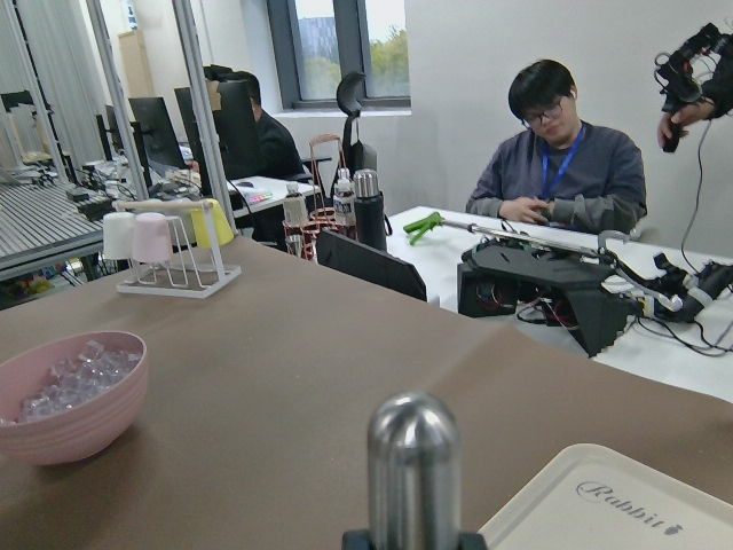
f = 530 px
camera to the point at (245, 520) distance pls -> 509 millimeters
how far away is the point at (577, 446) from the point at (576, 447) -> 2 millimeters
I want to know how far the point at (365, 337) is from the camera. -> 814 millimeters
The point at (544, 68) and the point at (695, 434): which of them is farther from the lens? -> The point at (544, 68)
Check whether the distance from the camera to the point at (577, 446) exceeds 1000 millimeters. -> No
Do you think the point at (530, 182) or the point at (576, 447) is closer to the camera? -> The point at (576, 447)
